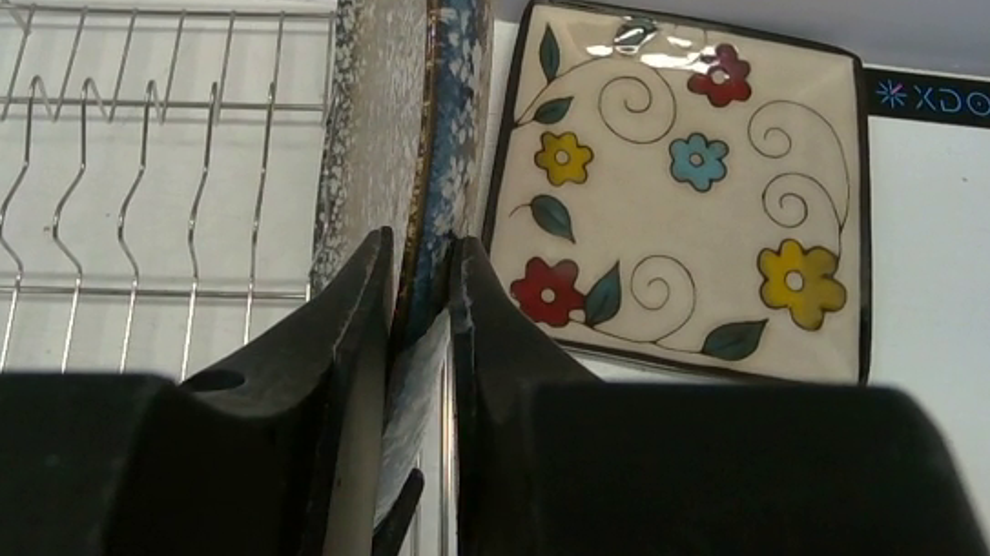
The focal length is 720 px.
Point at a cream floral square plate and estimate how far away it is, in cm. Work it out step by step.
Location: (677, 221)
Endpoints: (497, 165), (868, 218)
Apparent size = sqrt((868 - 497)^2 + (218 - 165)^2) = 375 px
Real size: about 21.3 cm
Distance from the camera = focal length * real size / apparent size = 720 * 21.3 / 375 = 40.9 cm
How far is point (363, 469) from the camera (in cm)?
9.3
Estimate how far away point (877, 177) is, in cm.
43.0
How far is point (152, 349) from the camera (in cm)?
38.6
